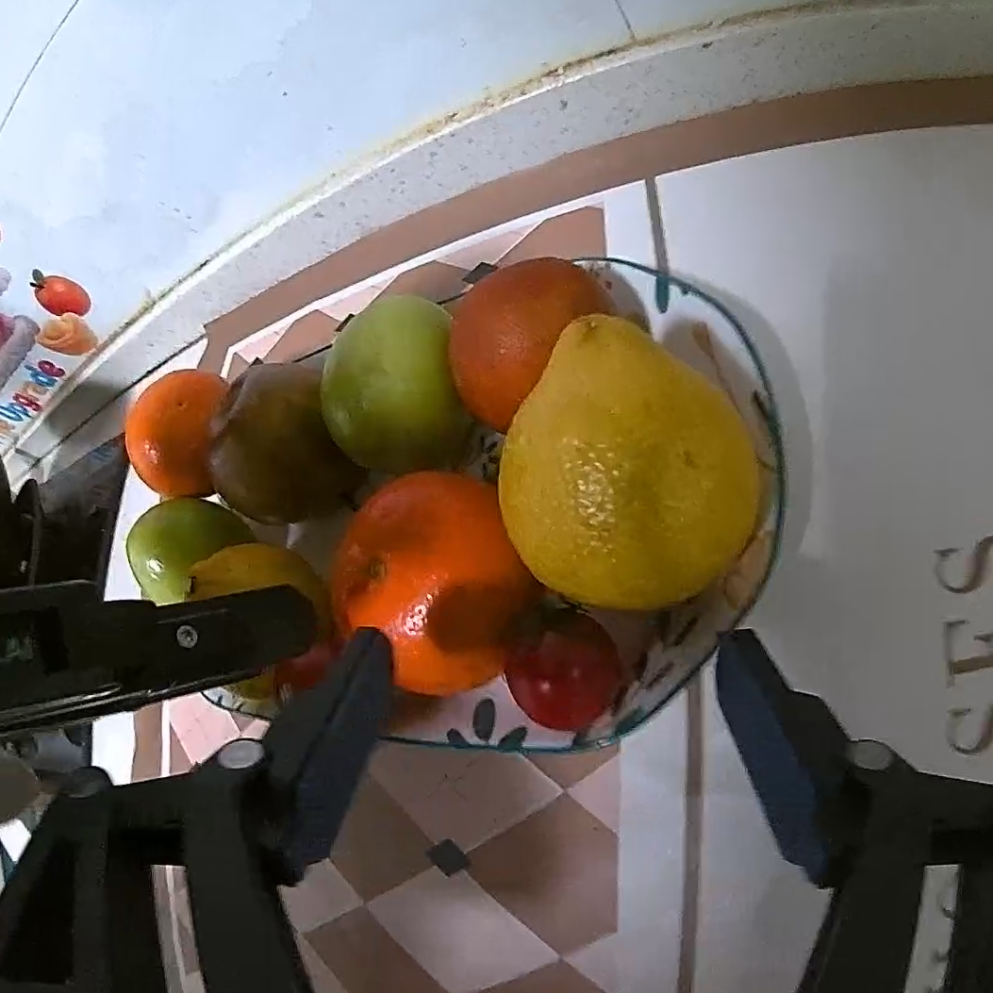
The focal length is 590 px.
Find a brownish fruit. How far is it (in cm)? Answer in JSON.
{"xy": [511, 316], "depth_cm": 15.5}
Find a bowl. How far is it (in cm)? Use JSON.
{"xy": [669, 644], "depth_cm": 14.6}
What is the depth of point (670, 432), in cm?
11.2
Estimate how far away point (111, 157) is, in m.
0.223
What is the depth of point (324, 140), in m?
0.251
